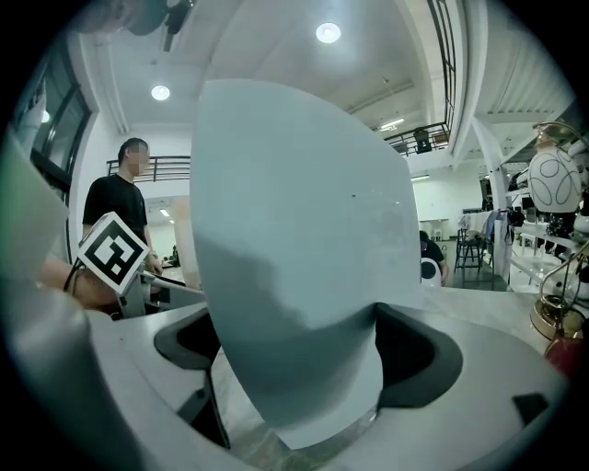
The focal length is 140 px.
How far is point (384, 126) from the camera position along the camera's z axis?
514.6 centimetres

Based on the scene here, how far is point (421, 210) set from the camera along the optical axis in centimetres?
398.1

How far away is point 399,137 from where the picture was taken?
3459 mm

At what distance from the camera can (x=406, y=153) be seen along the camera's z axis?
350.5 cm

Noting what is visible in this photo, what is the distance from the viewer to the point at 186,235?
0.660 feet

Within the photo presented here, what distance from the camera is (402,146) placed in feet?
11.46

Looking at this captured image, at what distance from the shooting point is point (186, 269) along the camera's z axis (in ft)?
0.66

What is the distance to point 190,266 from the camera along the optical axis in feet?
0.67
